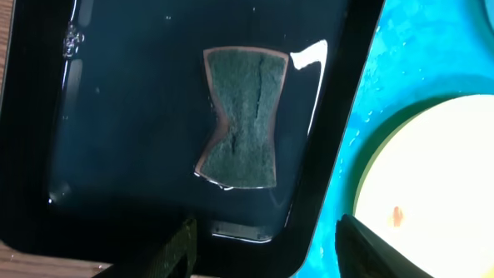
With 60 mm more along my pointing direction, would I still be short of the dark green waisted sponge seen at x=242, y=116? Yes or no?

Yes

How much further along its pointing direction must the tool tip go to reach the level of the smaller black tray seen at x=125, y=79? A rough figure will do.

10 cm

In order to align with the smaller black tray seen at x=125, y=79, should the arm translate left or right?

Left

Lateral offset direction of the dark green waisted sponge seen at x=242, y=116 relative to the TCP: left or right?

Left

